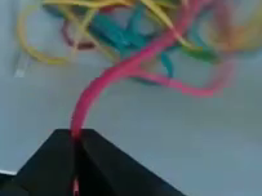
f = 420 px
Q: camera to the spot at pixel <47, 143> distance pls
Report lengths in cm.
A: 9.5cm
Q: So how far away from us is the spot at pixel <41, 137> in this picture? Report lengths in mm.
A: 180mm
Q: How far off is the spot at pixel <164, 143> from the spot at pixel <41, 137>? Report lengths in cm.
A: 5.4cm
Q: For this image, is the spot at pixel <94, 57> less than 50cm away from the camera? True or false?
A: True
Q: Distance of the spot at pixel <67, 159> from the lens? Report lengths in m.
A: 0.086m
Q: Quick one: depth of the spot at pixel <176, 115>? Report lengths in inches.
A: 8.3in
